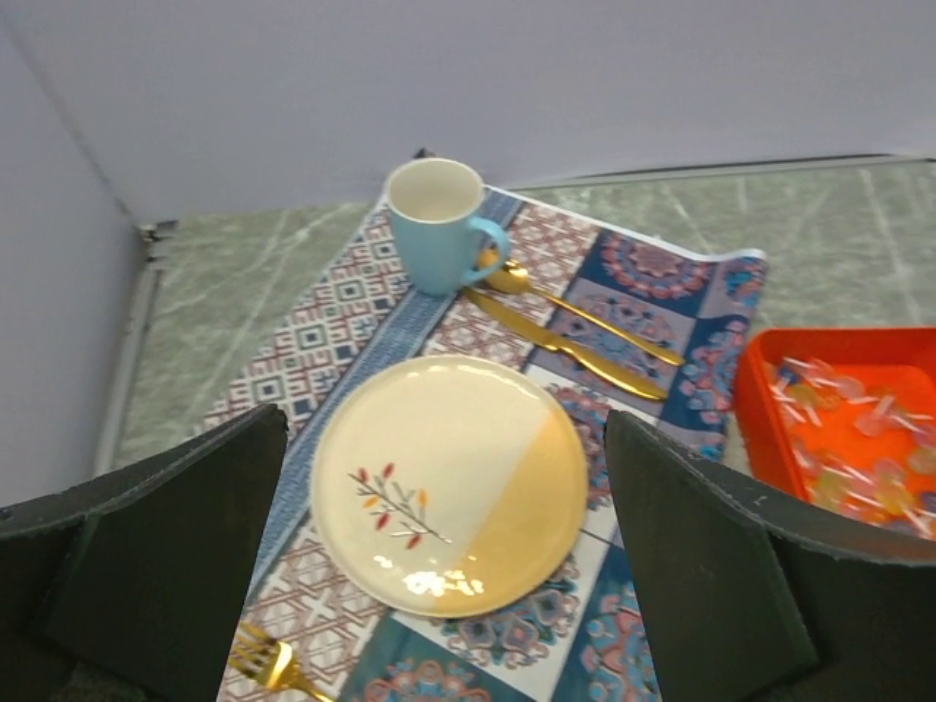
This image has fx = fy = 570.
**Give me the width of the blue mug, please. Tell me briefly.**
The blue mug: about 8.2 cm.

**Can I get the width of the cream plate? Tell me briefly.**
My estimate is 20.5 cm.

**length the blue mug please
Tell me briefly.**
About 11.8 cm.

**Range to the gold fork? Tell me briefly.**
Maybe 37.0 cm.

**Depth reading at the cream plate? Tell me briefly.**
The camera is 43.8 cm from the cream plate.

